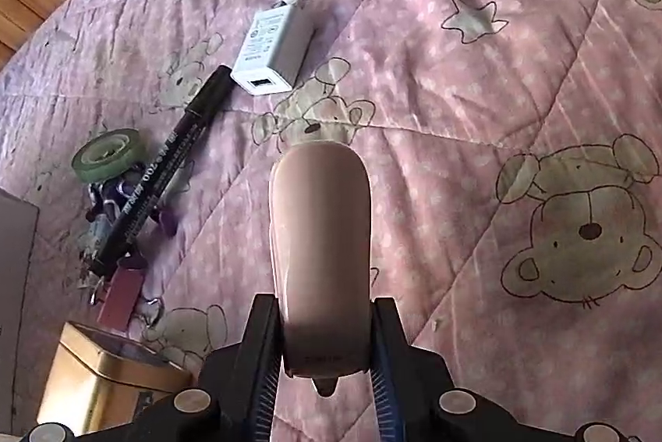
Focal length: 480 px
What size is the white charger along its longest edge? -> 2.0 inches
